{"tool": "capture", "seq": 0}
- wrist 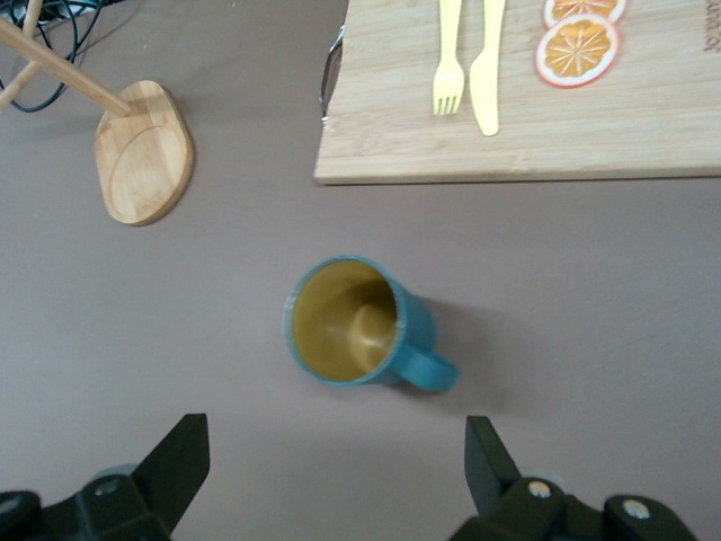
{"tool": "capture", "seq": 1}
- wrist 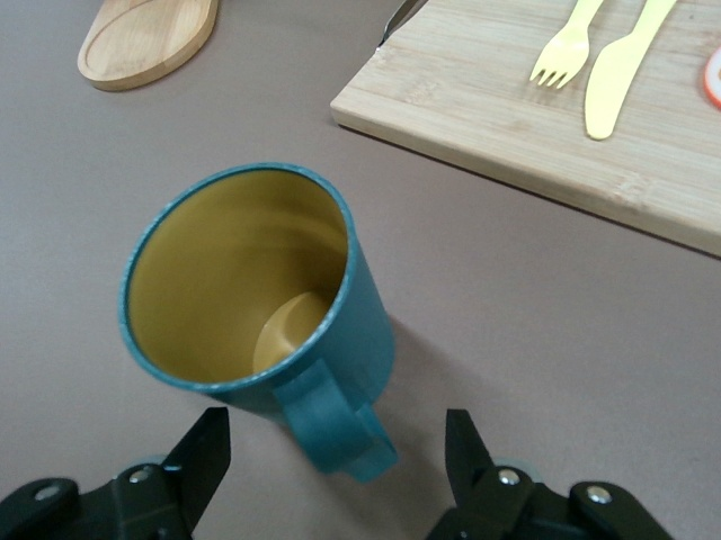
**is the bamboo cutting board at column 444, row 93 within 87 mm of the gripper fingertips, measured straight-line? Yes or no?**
No.

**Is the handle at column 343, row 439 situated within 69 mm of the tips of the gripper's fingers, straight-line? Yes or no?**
Yes.

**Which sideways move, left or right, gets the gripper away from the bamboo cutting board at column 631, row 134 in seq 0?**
Left.

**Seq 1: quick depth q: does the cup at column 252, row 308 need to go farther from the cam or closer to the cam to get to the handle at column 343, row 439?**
Closer.

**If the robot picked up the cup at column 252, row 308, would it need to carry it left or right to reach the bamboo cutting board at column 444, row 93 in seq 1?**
Right.

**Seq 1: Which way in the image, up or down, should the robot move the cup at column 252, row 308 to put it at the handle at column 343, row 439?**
Down.

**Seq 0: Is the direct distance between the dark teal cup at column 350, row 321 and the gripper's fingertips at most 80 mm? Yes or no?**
No.

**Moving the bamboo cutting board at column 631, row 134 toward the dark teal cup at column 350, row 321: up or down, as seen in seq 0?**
Down.

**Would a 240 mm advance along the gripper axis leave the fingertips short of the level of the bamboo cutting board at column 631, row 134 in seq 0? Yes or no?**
No.

